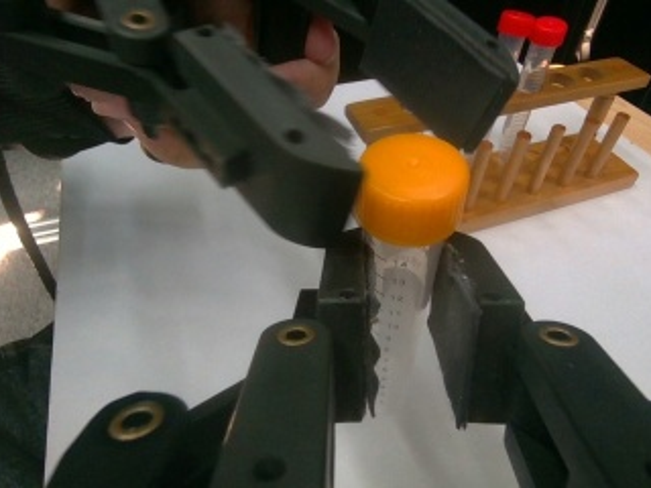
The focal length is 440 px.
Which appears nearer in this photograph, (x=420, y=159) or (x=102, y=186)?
(x=420, y=159)

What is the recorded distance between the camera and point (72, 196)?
0.365 metres

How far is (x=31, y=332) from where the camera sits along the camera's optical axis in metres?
1.042

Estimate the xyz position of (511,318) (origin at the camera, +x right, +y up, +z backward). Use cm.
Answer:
(3.1, -1.2, -7.1)

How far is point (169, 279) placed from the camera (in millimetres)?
302

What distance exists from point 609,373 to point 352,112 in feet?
0.816

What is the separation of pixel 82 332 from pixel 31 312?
979mm

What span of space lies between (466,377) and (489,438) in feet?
0.576

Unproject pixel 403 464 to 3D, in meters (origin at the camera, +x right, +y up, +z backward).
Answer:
(0.039, -0.109, -0.216)

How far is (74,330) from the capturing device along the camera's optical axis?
278mm

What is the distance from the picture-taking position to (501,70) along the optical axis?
115mm

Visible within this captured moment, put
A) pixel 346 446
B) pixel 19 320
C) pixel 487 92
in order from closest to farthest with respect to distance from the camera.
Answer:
pixel 487 92 < pixel 346 446 < pixel 19 320

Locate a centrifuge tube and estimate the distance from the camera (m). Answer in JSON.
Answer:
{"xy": [395, 306], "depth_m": 0.091}

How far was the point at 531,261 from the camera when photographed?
30.5 centimetres

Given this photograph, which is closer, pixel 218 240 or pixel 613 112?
pixel 218 240

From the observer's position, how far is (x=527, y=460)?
0.216ft

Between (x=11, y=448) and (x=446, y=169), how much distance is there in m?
0.329

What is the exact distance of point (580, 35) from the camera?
4.164ft
